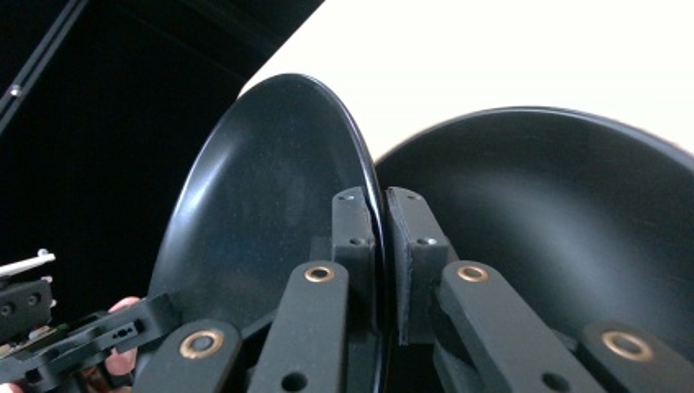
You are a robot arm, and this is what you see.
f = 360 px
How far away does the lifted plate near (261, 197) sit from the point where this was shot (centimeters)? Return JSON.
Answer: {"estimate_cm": 18.9}
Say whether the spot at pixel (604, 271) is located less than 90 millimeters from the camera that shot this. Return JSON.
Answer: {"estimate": false}
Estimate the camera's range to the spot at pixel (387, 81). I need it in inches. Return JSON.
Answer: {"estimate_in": 12.4}
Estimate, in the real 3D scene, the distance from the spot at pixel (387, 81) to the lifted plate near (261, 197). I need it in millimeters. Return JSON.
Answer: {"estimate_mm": 182}
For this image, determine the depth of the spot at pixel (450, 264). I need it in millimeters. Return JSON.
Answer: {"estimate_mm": 72}
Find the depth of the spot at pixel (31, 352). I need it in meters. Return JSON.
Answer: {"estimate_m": 0.203}
